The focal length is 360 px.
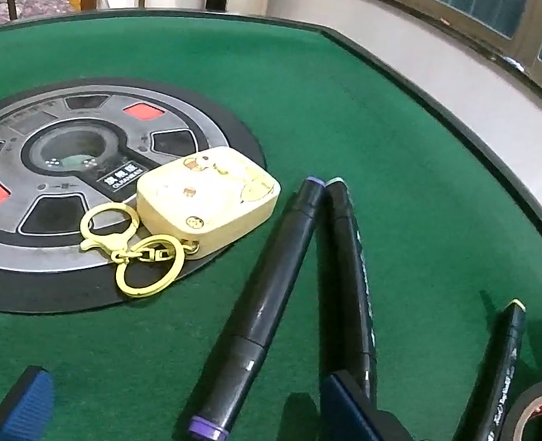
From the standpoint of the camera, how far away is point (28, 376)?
0.08 m

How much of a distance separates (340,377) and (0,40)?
21.82 inches

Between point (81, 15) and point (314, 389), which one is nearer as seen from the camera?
point (314, 389)

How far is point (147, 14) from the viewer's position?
489 millimetres

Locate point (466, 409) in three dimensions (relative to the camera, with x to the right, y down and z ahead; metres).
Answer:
(0.099, 0.082, 0.137)

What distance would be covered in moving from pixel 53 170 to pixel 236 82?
198 mm

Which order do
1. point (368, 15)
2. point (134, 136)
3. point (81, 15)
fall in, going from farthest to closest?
point (368, 15) > point (81, 15) > point (134, 136)

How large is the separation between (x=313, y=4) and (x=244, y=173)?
181.9 centimetres

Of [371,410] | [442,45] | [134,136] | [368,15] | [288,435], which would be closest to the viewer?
[371,410]

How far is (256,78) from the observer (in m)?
0.34

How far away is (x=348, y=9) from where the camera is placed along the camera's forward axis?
4.694ft

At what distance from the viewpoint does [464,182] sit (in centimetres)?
30.5

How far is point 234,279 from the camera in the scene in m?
0.16

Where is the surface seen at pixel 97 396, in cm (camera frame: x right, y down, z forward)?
(-5.8, 6.0, 10.2)

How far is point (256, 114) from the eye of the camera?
279mm

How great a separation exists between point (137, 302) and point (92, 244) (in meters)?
0.04

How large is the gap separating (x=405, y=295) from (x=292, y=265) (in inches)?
2.71

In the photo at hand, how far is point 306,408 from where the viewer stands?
121 mm

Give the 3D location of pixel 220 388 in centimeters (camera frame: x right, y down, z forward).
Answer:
(-1.5, 5.4, 10.7)

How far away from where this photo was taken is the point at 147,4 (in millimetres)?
1772

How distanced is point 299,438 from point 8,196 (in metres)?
0.18

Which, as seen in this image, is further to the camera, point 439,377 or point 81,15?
point 81,15
